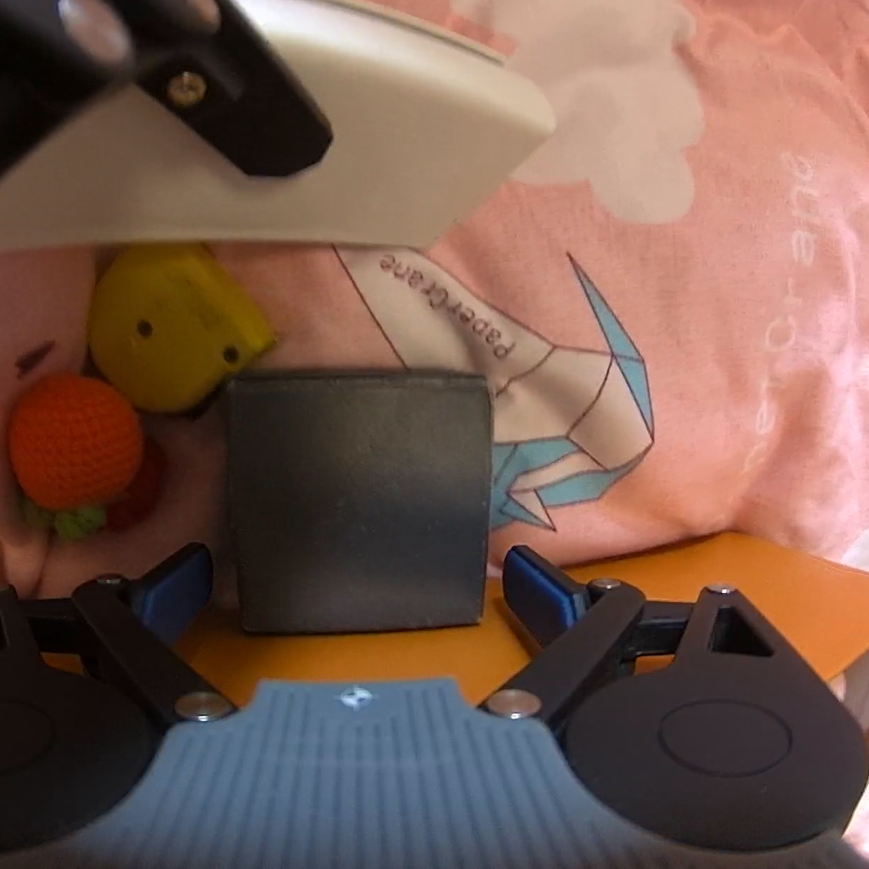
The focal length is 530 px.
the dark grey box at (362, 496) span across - 7.3 cm
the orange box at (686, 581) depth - 15.9 cm
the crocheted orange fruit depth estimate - 12.7 cm
